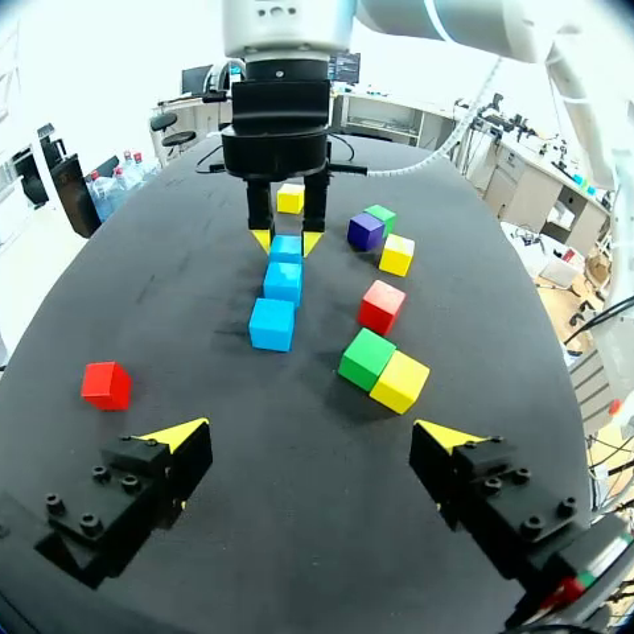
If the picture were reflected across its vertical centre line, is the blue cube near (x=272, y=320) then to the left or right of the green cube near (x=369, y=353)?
Right.
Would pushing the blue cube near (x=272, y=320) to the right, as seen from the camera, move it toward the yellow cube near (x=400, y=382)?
Yes.
